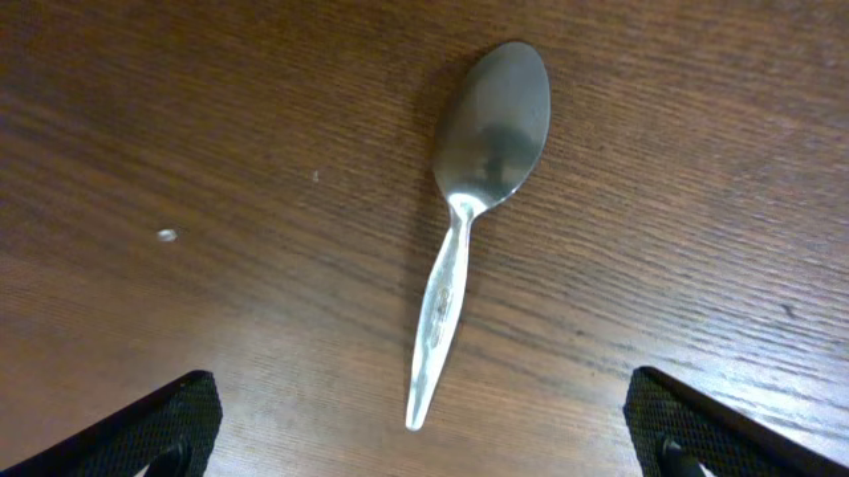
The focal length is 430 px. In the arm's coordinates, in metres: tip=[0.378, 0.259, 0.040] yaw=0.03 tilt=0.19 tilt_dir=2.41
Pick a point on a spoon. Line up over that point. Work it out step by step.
Spoon: pixel (494, 126)
Where the gripper would land: (441, 309)
Error right in the picture ≈ 0.014 m
Error up in the picture ≈ 0.055 m
Picture right, in the arm's axes = (cos(yaw), sin(yaw)) = (cos(0.03), sin(0.03)) = (1.000, 0.030)
Picture up, in the arm's axes = (-sin(yaw), cos(yaw)) = (-0.030, 1.000)
Move = error right × picture right + error up × picture up = 0.014 × (1.000, 0.030) + 0.055 × (-0.030, 1.000) = (0.012, 0.055) m
Target = tip + move = (0.378, 0.259) + (0.012, 0.055) = (0.390, 0.314) m
Length of the move = √(0.012² + 0.055²) = 0.056 m
Lined up before the move (within 0.02 m)? 0.056 ≥ 0.02, so no
